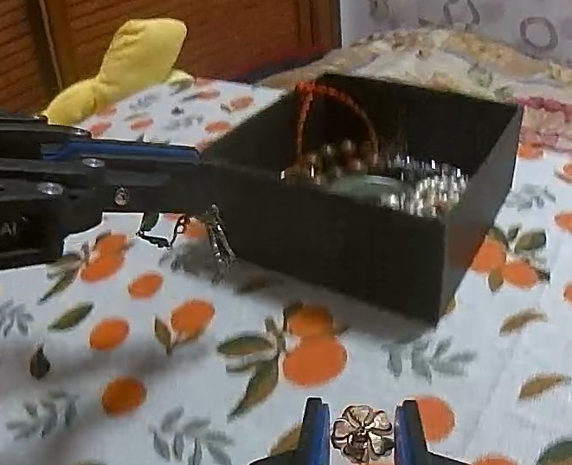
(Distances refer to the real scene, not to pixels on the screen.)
[INFO] range the spot at 553,21 to the spot at 99,308: 205.7 centimeters.
[INFO] the spot at 99,308 depth value: 26.0 centimeters.
[INFO] depth excess of the spot at 410,97 over the spot at 464,411: 11.8 centimeters.
[INFO] distance from camera to the spot at 553,21: 176.2 centimeters.
[INFO] foreground pick, the spot at 560,169 vs the spot at 361,18: The spot at 560,169.
[INFO] depth at the spot at 382,226: 20.6 centimeters.
